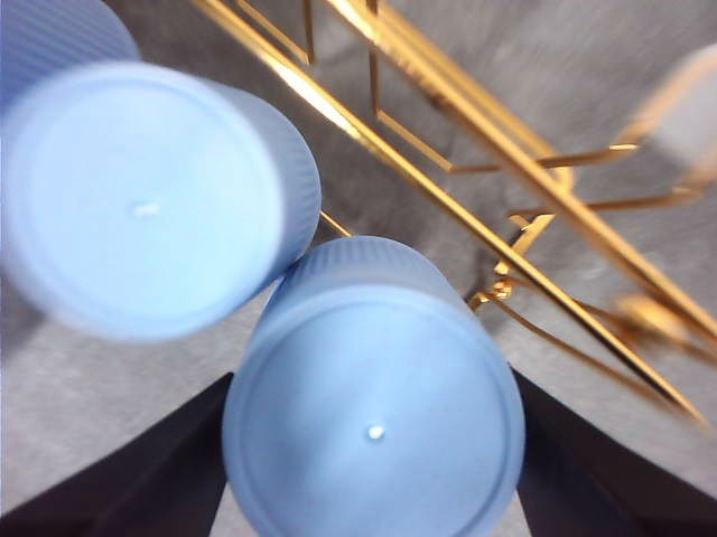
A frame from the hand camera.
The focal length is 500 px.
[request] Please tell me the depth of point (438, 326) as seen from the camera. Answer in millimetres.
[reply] ~93 mm
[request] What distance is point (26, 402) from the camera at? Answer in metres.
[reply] ~0.260 m
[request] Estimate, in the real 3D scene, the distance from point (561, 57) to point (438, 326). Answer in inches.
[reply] ~7.7 in
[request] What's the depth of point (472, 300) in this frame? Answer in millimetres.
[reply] ~249 mm
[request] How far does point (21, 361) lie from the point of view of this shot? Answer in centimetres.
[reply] ~25.7 cm
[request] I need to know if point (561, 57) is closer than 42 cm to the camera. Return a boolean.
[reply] true
